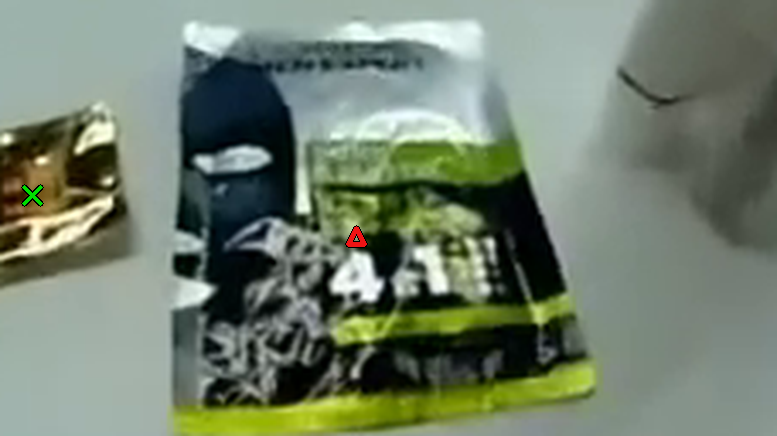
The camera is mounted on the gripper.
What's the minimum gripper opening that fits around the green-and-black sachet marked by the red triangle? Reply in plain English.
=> The physical width of the green-and-black sachet marked by the red triangle comes out to 4.7 inches.
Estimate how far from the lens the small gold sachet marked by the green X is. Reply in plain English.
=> The image puts the small gold sachet marked by the green X at a depth of 8.3 inches.
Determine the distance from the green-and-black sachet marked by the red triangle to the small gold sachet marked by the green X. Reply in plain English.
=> The straight-line distance between the green-and-black sachet marked by the red triangle and the small gold sachet marked by the green X is 4.4 inches.
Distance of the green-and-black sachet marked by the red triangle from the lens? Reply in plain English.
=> Looking through the camera, the green-and-black sachet marked by the red triangle is about 8.7 inches away.
